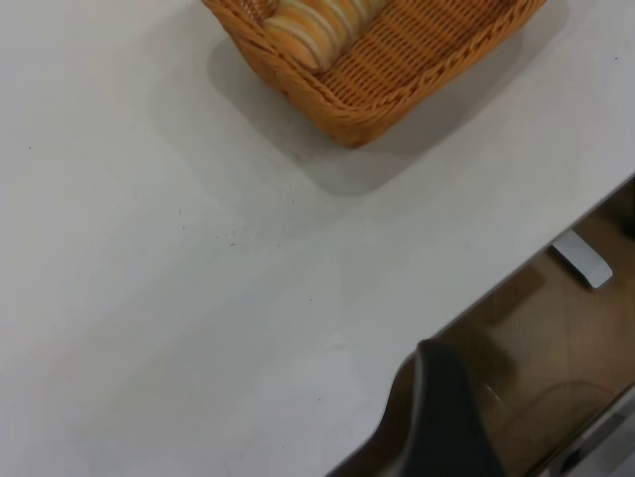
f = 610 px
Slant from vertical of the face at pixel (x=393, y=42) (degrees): 89
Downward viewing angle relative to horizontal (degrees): 64
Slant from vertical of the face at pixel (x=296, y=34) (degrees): 77
